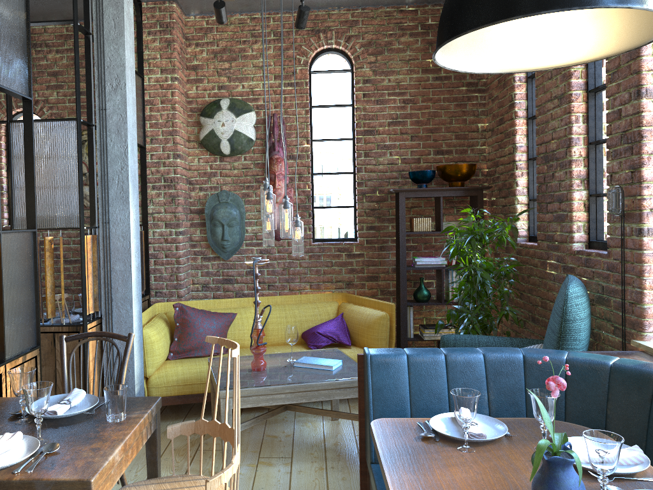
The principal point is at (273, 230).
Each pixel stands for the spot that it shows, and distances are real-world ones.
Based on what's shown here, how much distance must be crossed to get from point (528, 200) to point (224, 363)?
260 centimetres

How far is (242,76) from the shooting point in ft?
16.8

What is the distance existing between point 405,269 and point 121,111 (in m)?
2.60

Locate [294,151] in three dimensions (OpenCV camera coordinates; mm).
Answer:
(196, -716, 5094)

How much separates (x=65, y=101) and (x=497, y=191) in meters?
3.94

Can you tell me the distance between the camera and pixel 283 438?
3699 mm

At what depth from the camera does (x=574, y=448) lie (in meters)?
1.79

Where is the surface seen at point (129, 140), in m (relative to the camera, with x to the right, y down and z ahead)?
(-0.94, -0.59, 3.68)

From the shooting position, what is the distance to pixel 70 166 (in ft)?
11.3

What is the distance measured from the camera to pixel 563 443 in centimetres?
157

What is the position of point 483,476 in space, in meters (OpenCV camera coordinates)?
(0.63, 0.74, 1.69)

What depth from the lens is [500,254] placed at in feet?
15.3

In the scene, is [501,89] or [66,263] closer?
[501,89]

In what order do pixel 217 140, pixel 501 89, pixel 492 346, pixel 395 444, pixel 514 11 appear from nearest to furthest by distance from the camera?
pixel 514 11 → pixel 395 444 → pixel 492 346 → pixel 501 89 → pixel 217 140

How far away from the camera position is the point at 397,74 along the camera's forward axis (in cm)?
502

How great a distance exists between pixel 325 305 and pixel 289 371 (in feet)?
4.97

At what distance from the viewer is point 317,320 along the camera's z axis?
483cm

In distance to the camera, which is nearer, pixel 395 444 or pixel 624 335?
pixel 395 444

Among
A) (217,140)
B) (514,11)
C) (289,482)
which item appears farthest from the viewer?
(217,140)

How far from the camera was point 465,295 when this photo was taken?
3879 mm

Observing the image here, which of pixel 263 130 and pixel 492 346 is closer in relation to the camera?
pixel 492 346

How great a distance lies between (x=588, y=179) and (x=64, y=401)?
3114 mm

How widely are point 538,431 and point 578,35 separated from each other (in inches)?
53.3
